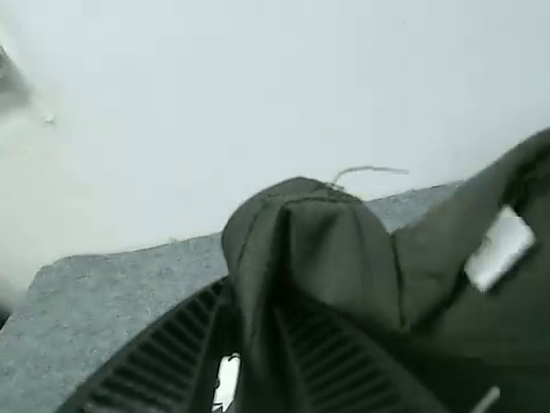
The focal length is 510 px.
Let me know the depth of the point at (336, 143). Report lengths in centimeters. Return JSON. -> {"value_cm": 54.0}
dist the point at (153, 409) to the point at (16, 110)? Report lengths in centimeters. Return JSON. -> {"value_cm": 53.6}
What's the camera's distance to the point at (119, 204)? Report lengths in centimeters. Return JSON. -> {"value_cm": 61.3}
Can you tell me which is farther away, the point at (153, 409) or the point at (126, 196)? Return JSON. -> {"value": "point at (126, 196)"}
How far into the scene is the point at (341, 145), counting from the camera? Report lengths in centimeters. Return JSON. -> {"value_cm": 54.1}
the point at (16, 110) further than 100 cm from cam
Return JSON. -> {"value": false}
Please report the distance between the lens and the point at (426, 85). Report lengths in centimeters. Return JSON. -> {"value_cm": 49.5}
